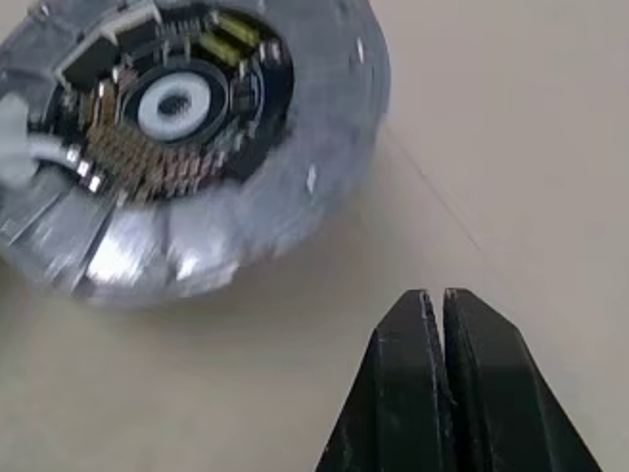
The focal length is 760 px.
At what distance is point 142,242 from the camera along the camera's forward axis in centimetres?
13.3

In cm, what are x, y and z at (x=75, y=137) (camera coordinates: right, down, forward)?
(-4.5, -1.9, 14.4)

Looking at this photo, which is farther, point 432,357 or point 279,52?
point 279,52

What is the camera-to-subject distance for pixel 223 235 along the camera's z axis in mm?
132

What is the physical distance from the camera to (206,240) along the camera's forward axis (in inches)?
5.18

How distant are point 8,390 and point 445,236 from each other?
113mm

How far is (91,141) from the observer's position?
14.4 cm

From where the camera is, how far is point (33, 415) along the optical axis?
0.518 feet

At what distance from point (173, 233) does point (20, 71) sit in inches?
1.94

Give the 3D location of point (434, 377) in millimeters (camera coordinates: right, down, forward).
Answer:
(12, 14, 77)

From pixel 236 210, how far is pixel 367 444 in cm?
6.9

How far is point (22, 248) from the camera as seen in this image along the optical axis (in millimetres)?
138

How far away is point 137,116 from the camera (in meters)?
0.146

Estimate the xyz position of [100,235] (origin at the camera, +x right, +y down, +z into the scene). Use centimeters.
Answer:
(-3.8, 0.0, 13.5)

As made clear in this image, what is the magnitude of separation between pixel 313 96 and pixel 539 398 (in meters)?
0.084

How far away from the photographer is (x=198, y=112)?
146mm

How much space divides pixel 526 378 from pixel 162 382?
10.3 cm

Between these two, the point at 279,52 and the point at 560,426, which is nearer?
the point at 560,426

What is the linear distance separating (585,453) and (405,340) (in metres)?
0.022

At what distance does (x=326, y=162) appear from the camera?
0.136 metres
